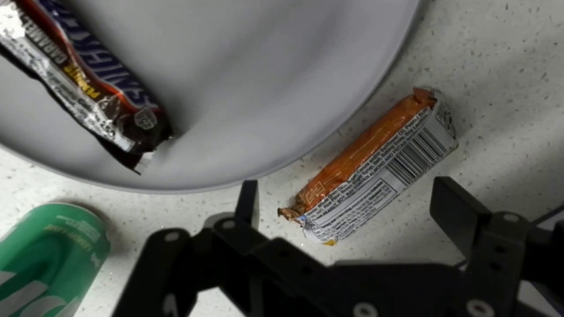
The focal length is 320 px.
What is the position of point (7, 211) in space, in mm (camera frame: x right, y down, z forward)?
(-183, 37, 213)

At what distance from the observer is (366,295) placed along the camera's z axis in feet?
0.237

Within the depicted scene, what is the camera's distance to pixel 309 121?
19.1 centimetres

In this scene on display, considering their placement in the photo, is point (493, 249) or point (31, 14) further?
point (31, 14)

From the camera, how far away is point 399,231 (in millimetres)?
250

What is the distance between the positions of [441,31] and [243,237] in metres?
0.160

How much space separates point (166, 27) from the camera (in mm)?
166

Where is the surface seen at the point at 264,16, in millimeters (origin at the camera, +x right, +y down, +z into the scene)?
(-11, -72, 168)

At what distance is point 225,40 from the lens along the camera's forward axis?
0.564ft

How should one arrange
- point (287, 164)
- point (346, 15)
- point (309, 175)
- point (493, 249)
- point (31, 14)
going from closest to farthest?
point (493, 249)
point (31, 14)
point (346, 15)
point (287, 164)
point (309, 175)

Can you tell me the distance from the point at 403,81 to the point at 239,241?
0.144 metres

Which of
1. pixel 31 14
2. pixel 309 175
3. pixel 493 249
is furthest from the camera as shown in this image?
pixel 309 175

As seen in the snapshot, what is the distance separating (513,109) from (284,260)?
0.657 ft

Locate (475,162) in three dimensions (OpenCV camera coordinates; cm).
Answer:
(13.3, 0.6, 22.5)

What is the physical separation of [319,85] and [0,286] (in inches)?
7.35

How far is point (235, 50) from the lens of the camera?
175mm

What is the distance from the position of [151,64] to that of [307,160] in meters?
0.109

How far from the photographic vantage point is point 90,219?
0.206 m

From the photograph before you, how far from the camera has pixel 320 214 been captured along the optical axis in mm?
203

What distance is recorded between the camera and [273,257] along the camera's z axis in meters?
0.088

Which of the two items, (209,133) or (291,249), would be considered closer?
(291,249)

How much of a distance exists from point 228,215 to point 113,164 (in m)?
0.108

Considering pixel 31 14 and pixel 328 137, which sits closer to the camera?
pixel 31 14
